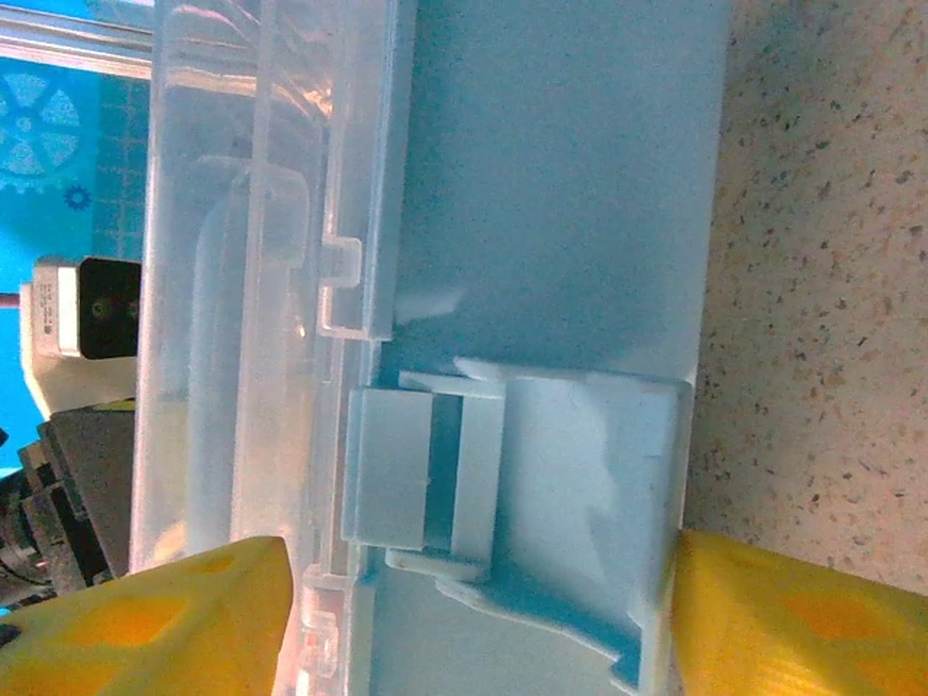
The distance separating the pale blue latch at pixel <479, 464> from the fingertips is 0.017 m.
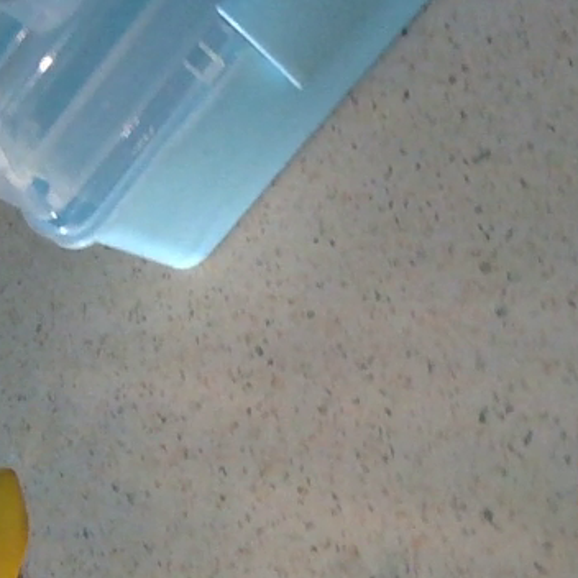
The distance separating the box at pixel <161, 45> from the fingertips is 0.176 m.
